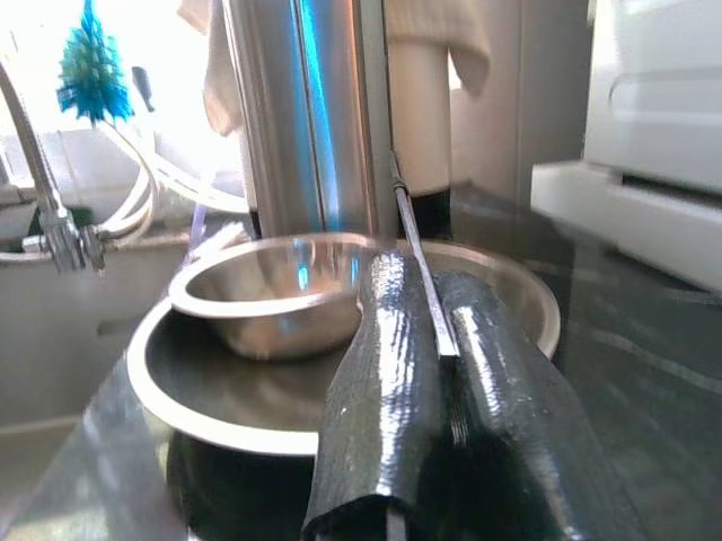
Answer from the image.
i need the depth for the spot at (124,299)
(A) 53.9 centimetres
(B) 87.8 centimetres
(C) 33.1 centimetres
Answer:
(A)
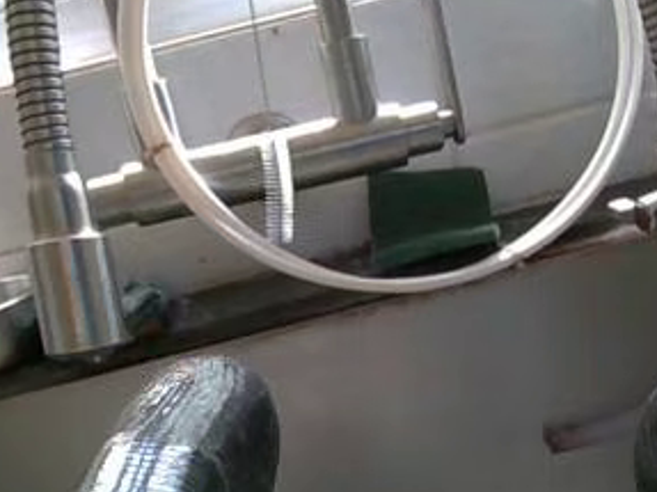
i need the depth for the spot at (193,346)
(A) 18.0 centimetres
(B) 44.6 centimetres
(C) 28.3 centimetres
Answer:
(B)
